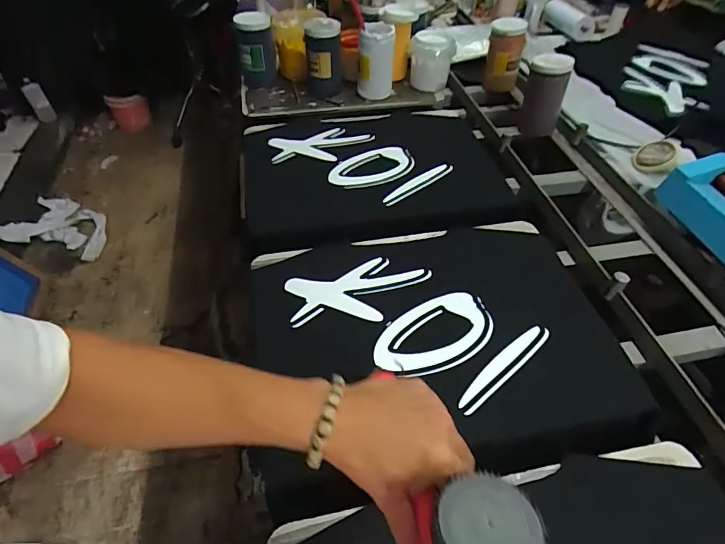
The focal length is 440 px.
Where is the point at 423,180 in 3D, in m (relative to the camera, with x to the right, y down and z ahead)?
(0.134, -0.200, 0.953)

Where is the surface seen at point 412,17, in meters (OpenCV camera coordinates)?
(0.122, -0.622, 1.067)

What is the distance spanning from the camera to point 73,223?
195.8 cm

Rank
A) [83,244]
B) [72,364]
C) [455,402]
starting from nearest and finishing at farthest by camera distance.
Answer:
[72,364] → [455,402] → [83,244]

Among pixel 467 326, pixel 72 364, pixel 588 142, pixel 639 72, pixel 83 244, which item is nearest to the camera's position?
pixel 72 364

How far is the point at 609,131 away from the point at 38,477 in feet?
5.921

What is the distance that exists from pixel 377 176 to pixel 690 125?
0.764 metres

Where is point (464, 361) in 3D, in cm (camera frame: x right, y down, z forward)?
(15.4, 13.4, 65.8)

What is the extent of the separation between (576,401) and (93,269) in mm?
1838

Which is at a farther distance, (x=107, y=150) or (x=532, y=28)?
(x=107, y=150)

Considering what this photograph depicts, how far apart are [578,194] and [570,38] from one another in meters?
0.642

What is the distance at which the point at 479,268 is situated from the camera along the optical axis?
0.817 m

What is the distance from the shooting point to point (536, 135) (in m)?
1.069

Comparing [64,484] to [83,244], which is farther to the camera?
[83,244]

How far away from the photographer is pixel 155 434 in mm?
346

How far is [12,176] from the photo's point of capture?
2.151 meters

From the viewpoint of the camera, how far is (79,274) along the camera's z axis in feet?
5.872

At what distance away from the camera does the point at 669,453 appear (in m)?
0.564

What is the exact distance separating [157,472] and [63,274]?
992mm

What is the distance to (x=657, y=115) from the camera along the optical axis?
41.87 inches

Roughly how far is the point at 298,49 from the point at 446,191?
0.584 meters

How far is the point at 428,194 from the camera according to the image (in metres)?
0.965
